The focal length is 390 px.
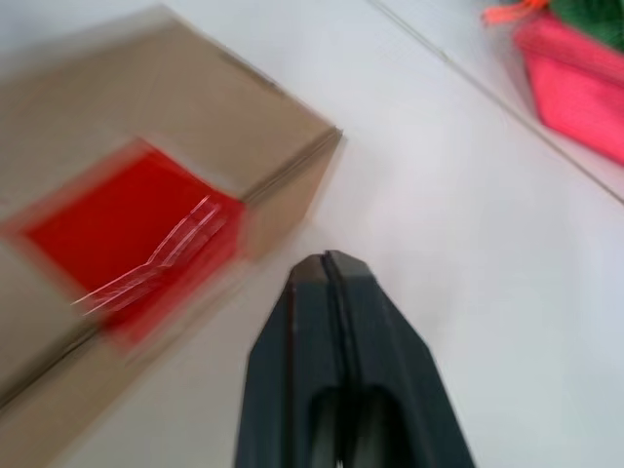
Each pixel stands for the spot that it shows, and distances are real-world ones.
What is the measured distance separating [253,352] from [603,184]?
12.65 inches

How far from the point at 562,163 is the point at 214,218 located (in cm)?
28.4

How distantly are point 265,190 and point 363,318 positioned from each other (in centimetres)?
7.1

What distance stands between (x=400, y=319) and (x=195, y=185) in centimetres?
7.8

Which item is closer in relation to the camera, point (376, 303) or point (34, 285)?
point (376, 303)

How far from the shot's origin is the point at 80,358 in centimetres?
9.2

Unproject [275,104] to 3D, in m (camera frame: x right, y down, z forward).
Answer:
(-0.010, -0.048, 0.151)

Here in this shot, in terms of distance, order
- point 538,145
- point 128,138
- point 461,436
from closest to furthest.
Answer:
1. point 461,436
2. point 128,138
3. point 538,145

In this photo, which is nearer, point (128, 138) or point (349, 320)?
point (349, 320)

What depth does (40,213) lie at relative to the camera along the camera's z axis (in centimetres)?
10.5

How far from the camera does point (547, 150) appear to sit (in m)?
0.292

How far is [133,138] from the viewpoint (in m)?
0.124

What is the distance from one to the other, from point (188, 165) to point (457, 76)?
0.923 ft

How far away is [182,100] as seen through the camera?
14.0 cm

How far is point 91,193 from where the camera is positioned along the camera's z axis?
0.110 m

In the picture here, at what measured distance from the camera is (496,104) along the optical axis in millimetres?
313

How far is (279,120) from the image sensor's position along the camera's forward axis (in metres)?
0.146

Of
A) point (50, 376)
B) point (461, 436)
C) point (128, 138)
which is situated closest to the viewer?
point (461, 436)

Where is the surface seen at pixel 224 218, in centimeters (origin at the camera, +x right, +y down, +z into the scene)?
(-2.3, -0.3, 11.6)

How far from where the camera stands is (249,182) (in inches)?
4.99

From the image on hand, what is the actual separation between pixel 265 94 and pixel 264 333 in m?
0.113

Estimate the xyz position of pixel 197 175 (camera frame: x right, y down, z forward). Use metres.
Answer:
(-0.033, -0.017, 0.122)
